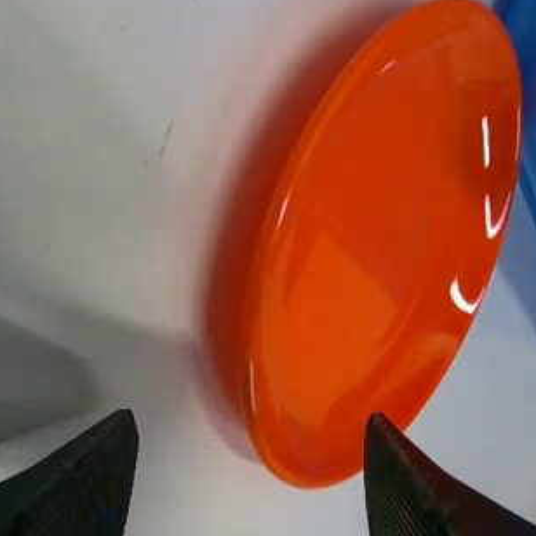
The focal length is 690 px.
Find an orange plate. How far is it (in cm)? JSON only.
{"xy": [383, 228], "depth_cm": 21.9}
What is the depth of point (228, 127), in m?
0.153
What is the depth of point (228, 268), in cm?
17.1
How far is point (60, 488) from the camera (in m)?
0.100
